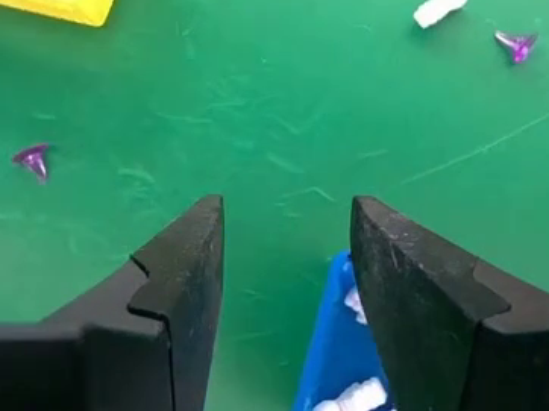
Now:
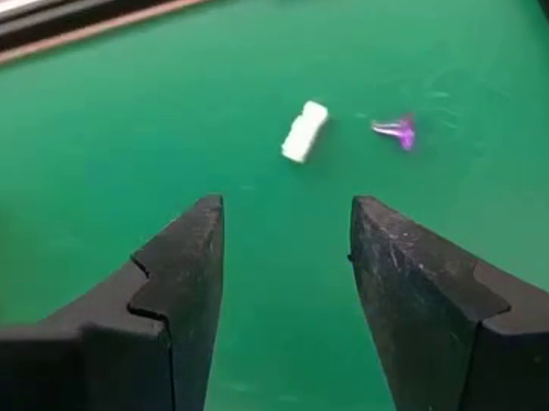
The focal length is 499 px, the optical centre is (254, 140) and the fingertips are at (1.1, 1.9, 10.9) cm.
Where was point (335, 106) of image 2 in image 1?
[474, 2]
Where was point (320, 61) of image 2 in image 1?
out of view
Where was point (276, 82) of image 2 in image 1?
out of view
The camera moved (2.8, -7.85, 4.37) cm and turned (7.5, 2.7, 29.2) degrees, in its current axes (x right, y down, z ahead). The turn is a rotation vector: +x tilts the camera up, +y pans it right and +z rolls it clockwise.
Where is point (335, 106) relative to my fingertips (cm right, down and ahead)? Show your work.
In image 1: (474, 2)
Lens distortion: small
Without the rotation = (474, 2) rotated by (-7.5, -2.7, -29.2) degrees = (366, -9)
Disparity in y = -9 - 106 = -115 px
Pixels from centre = -9 - 140 = -149 px
Depth = (focal length * move down - pixels from centre * move ahead) / disparity = (499 * (-7.85) - (-149) * 4.37) / (-115) = (-3917.15 - (-651.13)) / (-115) = -3266.02 / (-115) = 28.4 cm
Right of the camera = (x - centre x) * depth / focal length = (335 - 254) * 28.4 / 499 = 4.6 cm
Down from the camera = (y - centre y) * depth / focal length = (106 - 140) * 28.4 / 499 = -1.9 cm
From the fingertips = (right, down, depth) - fingertips = (4.6, -1.9, 28.4) - (1.1, 1.9, 10.9) = (3.5, -3.8, 17.5) cm
Is that point where the fingertips would close? no
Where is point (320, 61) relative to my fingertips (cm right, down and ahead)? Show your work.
In image 1: out of view, so can't triangulate
Depth by eye: about 29.3 cm
Right of the camera = (x - centre x) * depth / focal length = (320 - 254) * 29.3 / 499 = 3.9 cm
Down from the camera = (y - centre y) * depth / focal length = (61 - 140) * 29.3 / 499 = -4.6 cm
From the fingertips = (right, down, depth) - fingertips = (3.9, -4.6, 29.3) - (1.1, 1.9, 10.9) = (2.8, -6.5, 18.4) cm
Is that point where the fingertips would close? no
